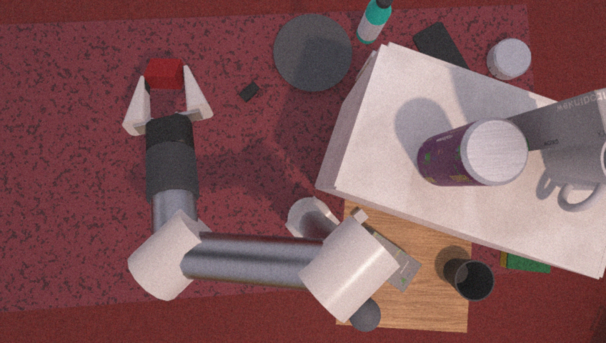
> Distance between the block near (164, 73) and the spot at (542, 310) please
Roughly 159.1cm.
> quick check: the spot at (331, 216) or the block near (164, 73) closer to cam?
The block near (164, 73).
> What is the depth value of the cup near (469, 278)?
Roughly 76.0cm.
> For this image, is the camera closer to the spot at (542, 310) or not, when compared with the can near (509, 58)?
No.
